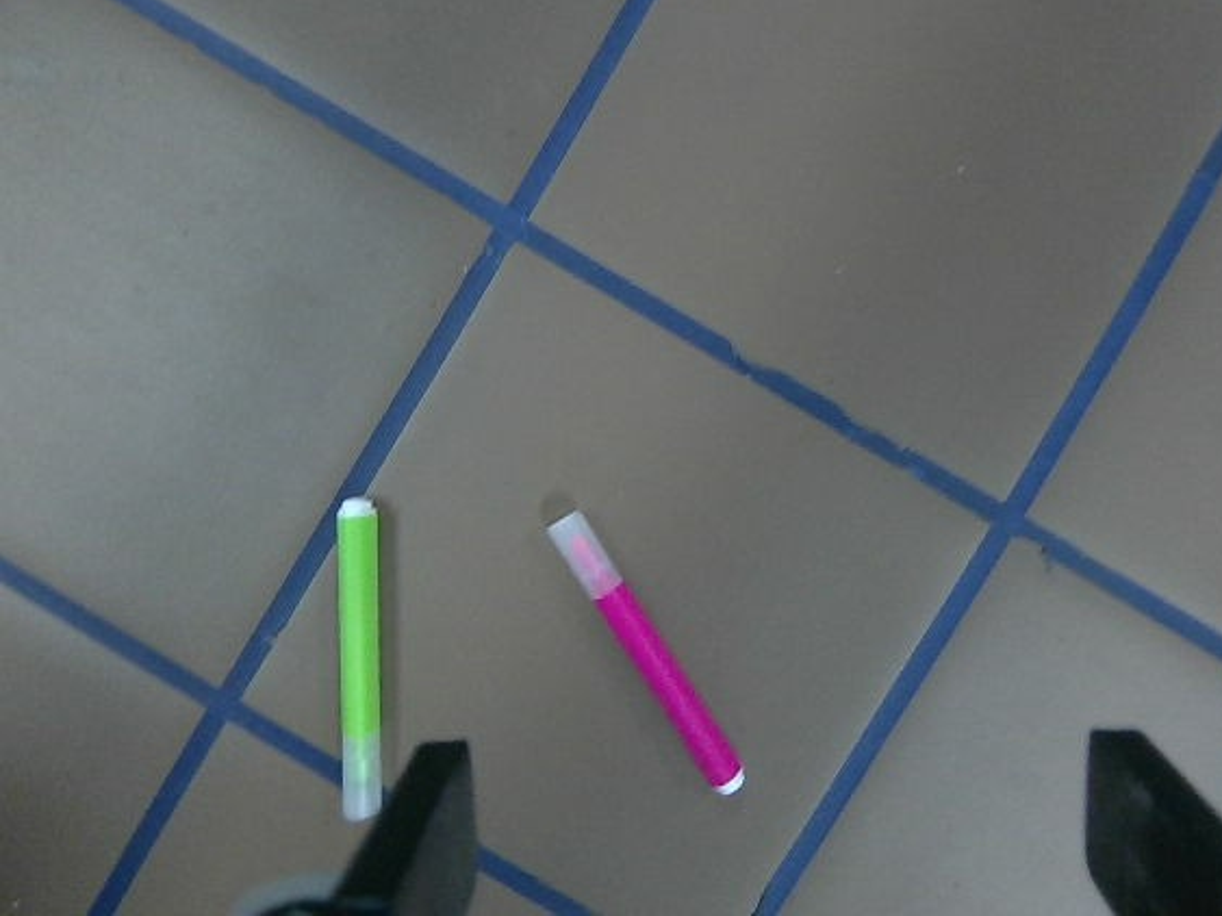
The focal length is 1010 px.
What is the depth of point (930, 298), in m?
0.41
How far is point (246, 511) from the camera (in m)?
0.42
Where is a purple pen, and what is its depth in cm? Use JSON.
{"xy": [571, 535], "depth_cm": 41.6}
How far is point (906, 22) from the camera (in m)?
0.41
